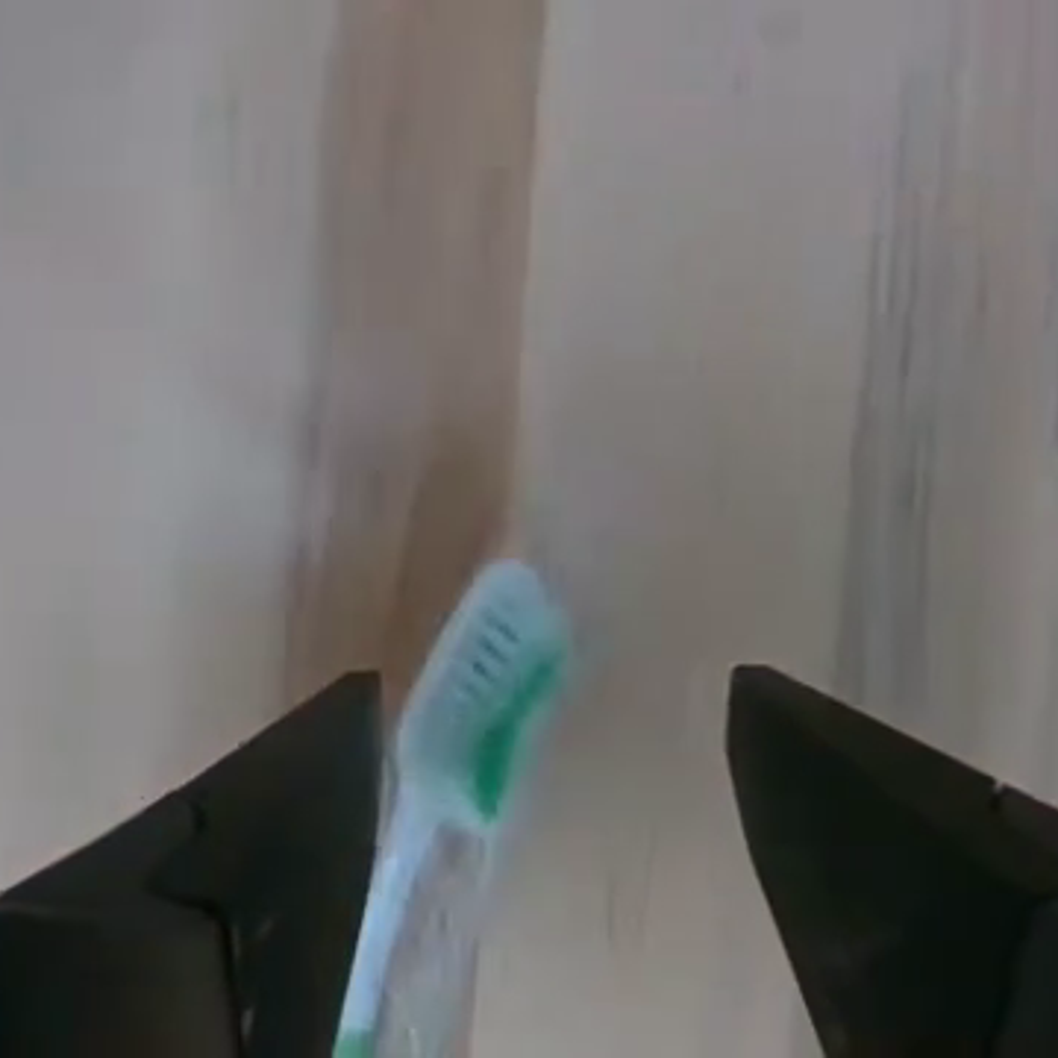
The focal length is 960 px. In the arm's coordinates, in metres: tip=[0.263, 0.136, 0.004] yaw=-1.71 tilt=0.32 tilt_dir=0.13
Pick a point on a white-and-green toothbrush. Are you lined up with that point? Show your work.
White-and-green toothbrush: pixel (480, 692)
Going straight down, the gripper lands at: (567, 678)
Offset right in the image ≈ -0.012 m
Offset up in the image ≈ -0.002 m
Image right, in the arm's axes = (cos(yaw), sin(yaw)) = (cos(-1.71), sin(-1.71)) = (-0.139, -0.990)
Image up, in the arm's axes = (-sin(yaw), cos(yaw)) = (0.990, -0.139)
Move = offset right × image right + offset up × image up = -0.012 × (-0.139, -0.990) + (-0.002) × (0.990, -0.139) = (0.000, 0.012) m
Goal = tip + move = (0.263, 0.136) + (0.000, 0.012) = (0.263, 0.148) m
Distance to move = √(0.000² + 0.012²) = 0.012 m
Lined up (within 0.02 m)? 0.012 < 0.02, so yes
